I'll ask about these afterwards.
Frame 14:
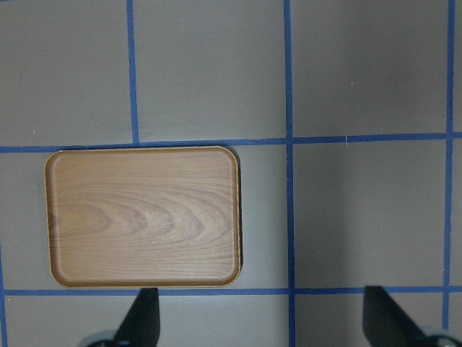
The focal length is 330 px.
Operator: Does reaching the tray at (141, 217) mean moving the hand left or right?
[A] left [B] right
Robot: A
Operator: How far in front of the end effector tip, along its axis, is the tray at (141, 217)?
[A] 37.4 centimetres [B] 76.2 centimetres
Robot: A
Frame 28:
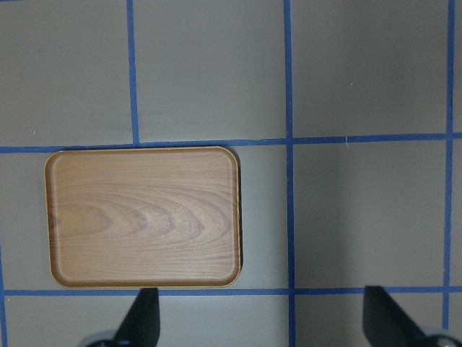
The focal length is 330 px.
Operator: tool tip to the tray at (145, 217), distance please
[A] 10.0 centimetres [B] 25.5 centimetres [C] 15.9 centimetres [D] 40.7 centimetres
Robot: D
